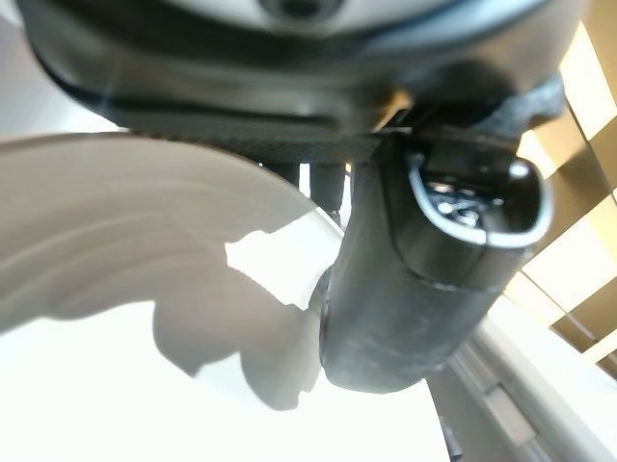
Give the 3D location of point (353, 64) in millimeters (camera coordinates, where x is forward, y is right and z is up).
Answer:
(47, 5, 28)

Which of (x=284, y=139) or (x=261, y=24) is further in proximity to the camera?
(x=284, y=139)

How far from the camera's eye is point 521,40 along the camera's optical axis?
44 millimetres

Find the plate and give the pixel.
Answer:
[145,317]

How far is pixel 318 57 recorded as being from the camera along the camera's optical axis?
4.6cm

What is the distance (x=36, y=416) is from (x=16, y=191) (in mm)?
58

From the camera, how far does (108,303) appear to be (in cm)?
9.0

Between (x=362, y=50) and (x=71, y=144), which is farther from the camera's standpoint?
(x=71, y=144)

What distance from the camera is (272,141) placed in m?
0.074

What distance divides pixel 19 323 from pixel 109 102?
64 millimetres

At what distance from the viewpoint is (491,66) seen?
0.152 feet

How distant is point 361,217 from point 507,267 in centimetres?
2.9

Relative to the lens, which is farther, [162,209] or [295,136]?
[162,209]

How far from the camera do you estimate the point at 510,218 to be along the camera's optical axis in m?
0.053

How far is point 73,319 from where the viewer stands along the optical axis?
0.276ft

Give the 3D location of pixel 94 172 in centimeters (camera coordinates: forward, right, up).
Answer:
(8.8, -6.8, 2.1)

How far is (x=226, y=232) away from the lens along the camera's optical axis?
0.352ft
